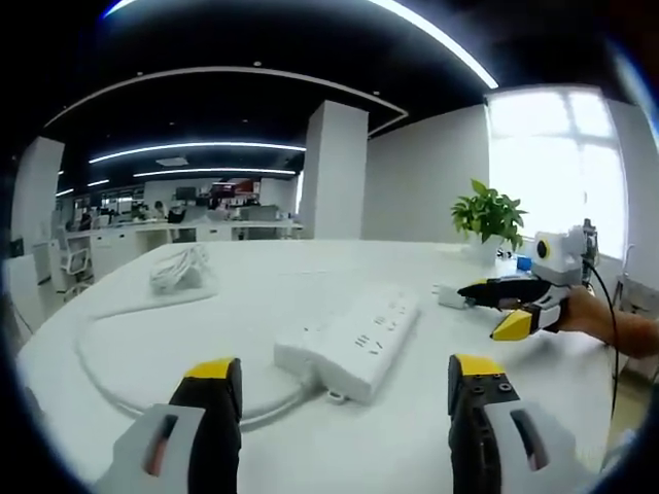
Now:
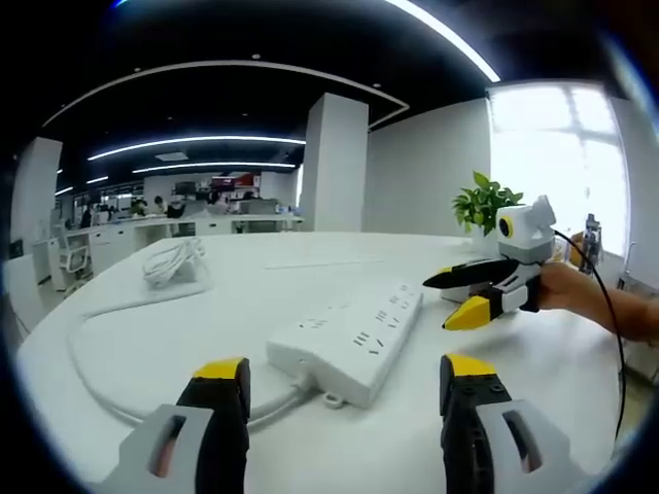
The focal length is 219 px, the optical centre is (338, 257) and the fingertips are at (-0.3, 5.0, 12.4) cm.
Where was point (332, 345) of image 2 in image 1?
[335, 346]
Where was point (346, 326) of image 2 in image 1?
[348, 330]
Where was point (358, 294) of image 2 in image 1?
[359, 300]
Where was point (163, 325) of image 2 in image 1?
[171, 328]
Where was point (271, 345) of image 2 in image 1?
[278, 346]
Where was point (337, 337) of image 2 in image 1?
[339, 339]
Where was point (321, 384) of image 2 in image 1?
[325, 382]
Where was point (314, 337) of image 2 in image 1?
[318, 339]
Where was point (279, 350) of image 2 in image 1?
[285, 351]
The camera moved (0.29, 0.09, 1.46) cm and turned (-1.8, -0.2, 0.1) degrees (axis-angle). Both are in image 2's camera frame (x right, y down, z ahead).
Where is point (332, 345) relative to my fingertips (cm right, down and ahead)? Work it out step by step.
In image 1: (335, 346)
Lens distortion: small
Without the rotation = (335, 346) rotated by (1.8, 0.2, -0.1) degrees = (336, 338)
Disparity in y = 338 - 345 = -7 px, too small to triangulate
Depth by eye ≈ 14.8 cm
Right of the camera ≈ -0.5 cm
Down from the camera ≈ 6.3 cm
Offset = (right, down, depth) - fingertips = (-0.5, 6.3, 14.8) - (-0.3, 5.0, 12.4) = (-0.2, 1.3, 2.4) cm
Is that point where the fingertips would close? no
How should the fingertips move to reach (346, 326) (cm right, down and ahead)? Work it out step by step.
In image 1: (348, 330)
Lens distortion: small
Without the rotation = (348, 330) rotated by (1.8, 0.2, -0.1) degrees = (349, 322)
Disparity in y = 322 - 326 = -4 px, too small to triangulate
Depth by eye ≈ 17.2 cm
Right of the camera ≈ 0.6 cm
Down from the camera ≈ 5.6 cm
Offset = (right, down, depth) - fingertips = (0.6, 5.6, 17.2) - (-0.3, 5.0, 12.4) = (0.9, 0.6, 4.8) cm
Is that point where the fingertips would close? no
